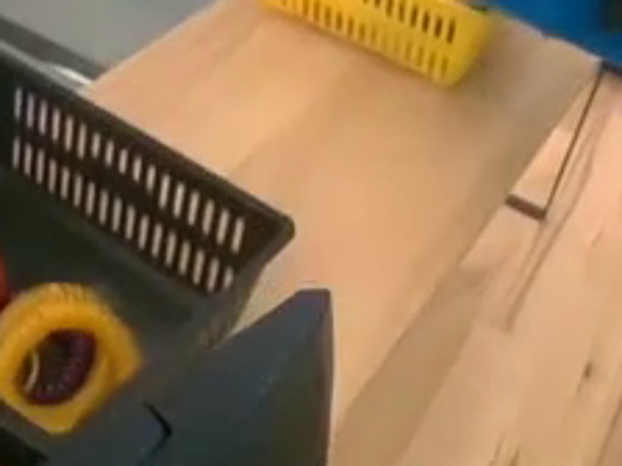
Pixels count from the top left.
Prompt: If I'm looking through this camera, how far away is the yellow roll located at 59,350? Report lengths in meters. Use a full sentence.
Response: Measured from the camera, the yellow roll located at 59,350 is 0.322 meters away.

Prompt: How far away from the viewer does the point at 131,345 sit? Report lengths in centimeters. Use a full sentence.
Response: Relative to the camera, the point at 131,345 sits at a depth of 32.7 centimeters.

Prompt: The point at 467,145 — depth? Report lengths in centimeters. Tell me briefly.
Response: The depth of the point at 467,145 is 43.9 centimeters.

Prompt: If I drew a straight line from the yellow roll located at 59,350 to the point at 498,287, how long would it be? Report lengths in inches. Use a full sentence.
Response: In the real scene, the yellow roll located at 59,350 and the point at 498,287 are separated by 12.8 inches, point to point.

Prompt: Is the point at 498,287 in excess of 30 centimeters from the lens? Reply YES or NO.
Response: YES

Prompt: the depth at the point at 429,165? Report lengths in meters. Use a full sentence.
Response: The camera sees the point at 429,165 at a depth of 0.426 meters.

